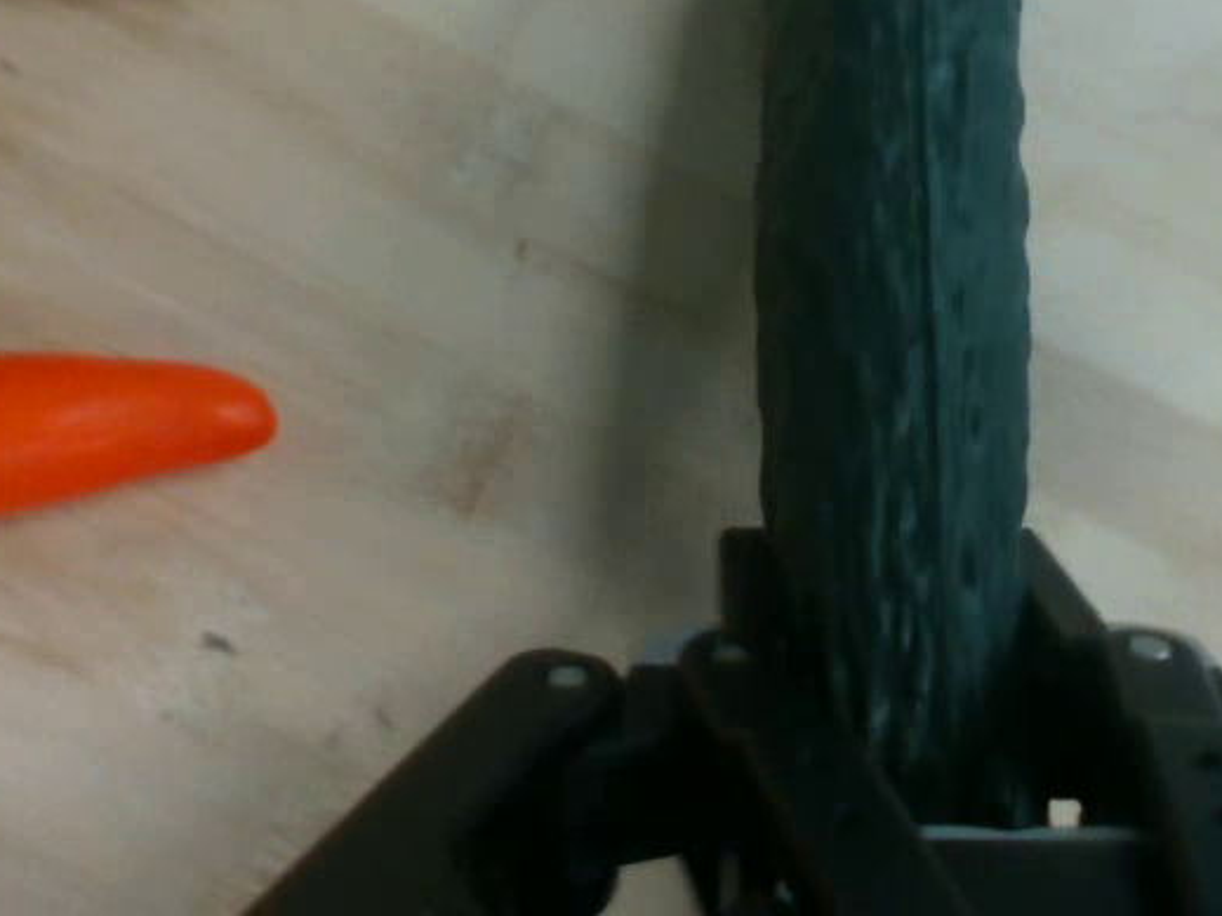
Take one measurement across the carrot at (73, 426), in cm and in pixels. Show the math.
True span ≈ 2.1 cm
Edges: (58, 357), (88, 495)
Span in pixels = sqrt((88 - 58)^2 + (495 - 357)^2) = 141 px
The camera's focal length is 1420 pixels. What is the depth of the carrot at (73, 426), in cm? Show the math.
Depth = focal length * true span / span in pixels = 1420 * 2.1 / 141 = 21.1 cm
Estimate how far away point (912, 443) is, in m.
0.15
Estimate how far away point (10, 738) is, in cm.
21.3
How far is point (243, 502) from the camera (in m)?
0.22
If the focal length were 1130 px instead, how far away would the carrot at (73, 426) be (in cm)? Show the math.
Depth = focal length * true span / span in pixels = 1130 * 2.1 / 141 = 16.8 cm
